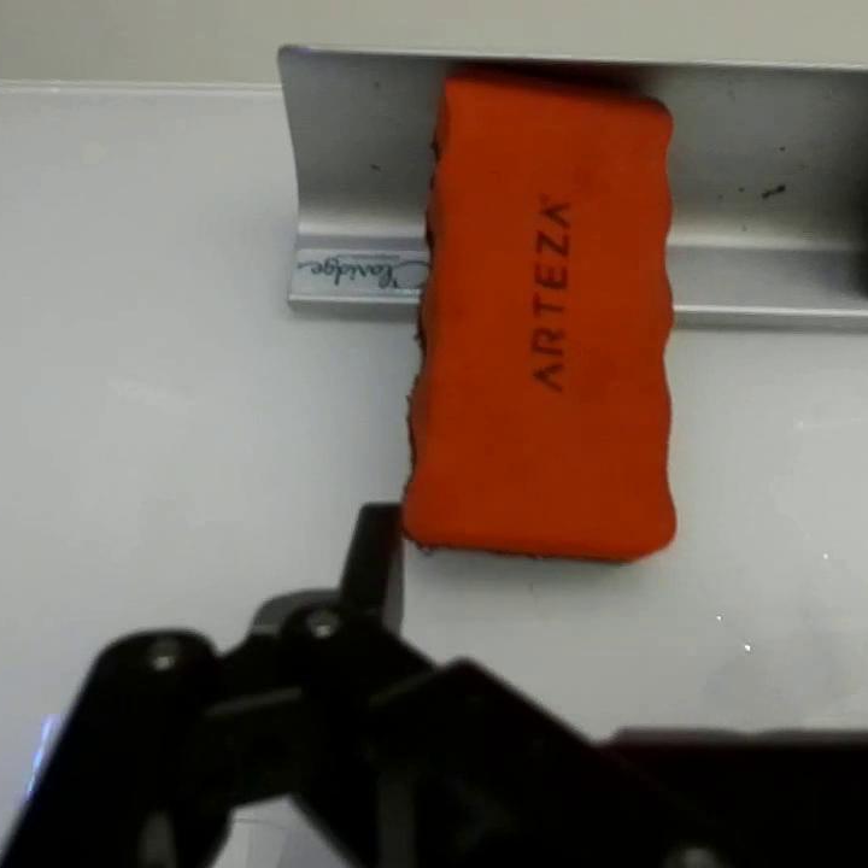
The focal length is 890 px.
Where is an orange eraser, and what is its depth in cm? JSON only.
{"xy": [547, 317], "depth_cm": 18.8}
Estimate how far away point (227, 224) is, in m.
0.25
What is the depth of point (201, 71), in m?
0.28
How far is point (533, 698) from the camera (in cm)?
19.5
